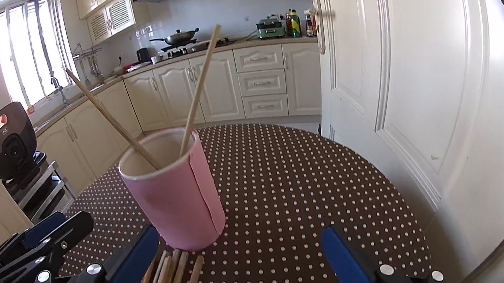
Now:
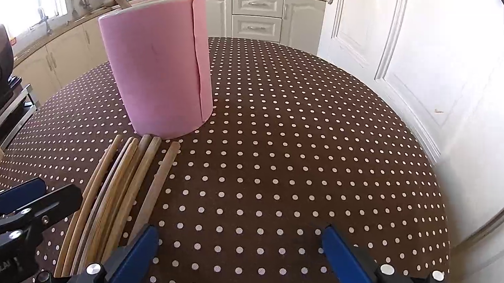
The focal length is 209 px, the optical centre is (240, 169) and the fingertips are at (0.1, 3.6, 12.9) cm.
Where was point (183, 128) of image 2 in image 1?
[204, 243]
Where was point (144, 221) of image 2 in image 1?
out of view
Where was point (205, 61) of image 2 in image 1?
[211, 194]
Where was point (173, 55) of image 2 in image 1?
[184, 203]
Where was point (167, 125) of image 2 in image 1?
[191, 243]
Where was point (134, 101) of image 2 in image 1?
[162, 228]
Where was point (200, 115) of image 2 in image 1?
[215, 232]
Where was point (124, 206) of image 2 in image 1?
out of view
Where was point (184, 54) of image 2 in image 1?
[192, 198]
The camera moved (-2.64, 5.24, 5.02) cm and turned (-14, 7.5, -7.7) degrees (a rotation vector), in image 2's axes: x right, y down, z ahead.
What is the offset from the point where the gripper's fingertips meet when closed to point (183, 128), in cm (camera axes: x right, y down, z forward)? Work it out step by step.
Match in image 1: (204, 243)
Lens distortion: too large to triangulate
Depth by eye ≈ 16.2 cm
Right of the camera ≈ -4.6 cm
Down from the camera ≈ -3.3 cm
Offset = (right, down, depth) - fingertips = (-4.6, -3.3, 16.2) - (0.1, 3.6, 12.9) = (-4.7, -6.9, 3.3) cm
Between the fingers? no
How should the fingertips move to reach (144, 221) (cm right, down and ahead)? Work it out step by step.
Match in image 1: out of view, so can't triangulate
Depth by eye ≈ 11.2 cm
Right of the camera ≈ -5.7 cm
Down from the camera ≈ 3.1 cm
Offset = (right, down, depth) - fingertips = (-5.7, 3.1, 11.2) - (0.1, 3.6, 12.9) = (-5.8, -0.5, -1.7) cm
Between the fingers? no
